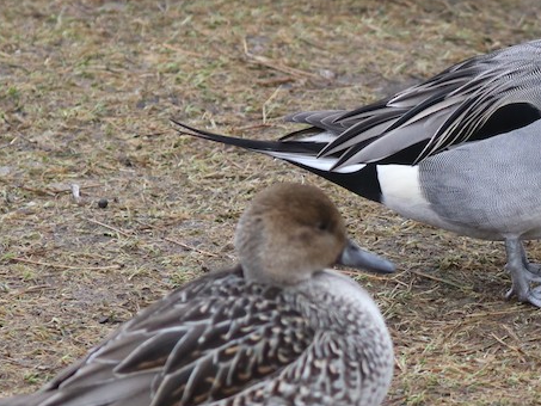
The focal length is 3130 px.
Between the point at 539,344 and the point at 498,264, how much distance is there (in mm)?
1233

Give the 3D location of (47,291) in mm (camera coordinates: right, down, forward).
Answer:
(-677, 270, 9540)

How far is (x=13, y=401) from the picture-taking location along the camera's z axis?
6796 mm

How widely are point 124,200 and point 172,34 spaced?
249 cm

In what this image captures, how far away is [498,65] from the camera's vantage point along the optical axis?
389 inches

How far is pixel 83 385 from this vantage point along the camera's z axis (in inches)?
269

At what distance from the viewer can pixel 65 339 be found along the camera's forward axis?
9.05m

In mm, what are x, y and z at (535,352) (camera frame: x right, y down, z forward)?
(771, 436, 9081)

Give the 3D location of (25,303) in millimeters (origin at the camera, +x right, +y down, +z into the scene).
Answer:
(-730, 301, 9387)

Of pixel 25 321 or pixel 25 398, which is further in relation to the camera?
pixel 25 321

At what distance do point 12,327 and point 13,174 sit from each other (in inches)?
74.8

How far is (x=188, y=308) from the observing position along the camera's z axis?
23.3 feet

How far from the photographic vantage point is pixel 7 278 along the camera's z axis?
966 cm

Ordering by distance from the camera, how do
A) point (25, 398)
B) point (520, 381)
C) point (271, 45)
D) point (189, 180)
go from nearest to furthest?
point (25, 398) < point (520, 381) < point (189, 180) < point (271, 45)

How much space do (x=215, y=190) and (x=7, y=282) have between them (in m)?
1.48

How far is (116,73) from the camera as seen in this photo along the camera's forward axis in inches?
490

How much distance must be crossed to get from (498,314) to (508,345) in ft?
1.36

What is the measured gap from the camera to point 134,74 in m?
12.4

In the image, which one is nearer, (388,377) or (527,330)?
(388,377)

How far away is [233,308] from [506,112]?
2.57m

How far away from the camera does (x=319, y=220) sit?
7.24m

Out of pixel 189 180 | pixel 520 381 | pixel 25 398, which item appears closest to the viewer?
pixel 25 398

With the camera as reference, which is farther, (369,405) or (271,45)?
(271,45)
